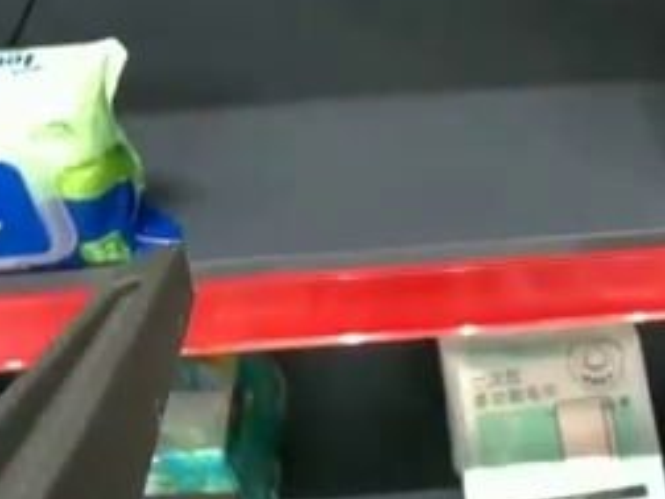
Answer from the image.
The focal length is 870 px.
What's the camera's distance to the point at (521,40) in centimetres?
Answer:
55.0
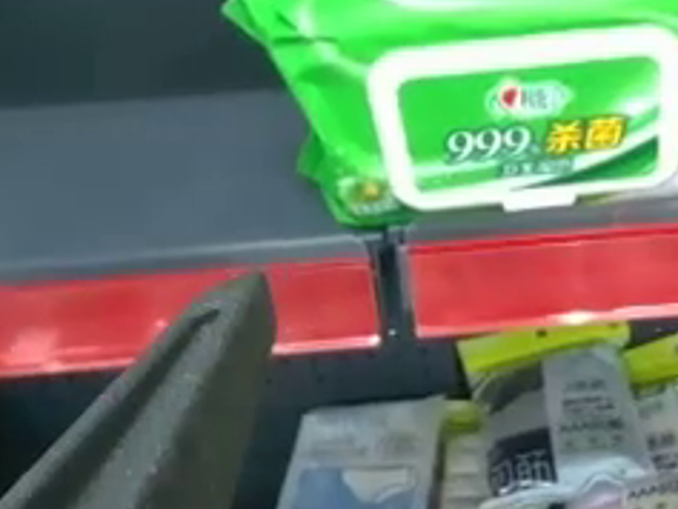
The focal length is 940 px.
What's the camera's distance to the point at (296,378) in centimetres?
Answer:
84.4
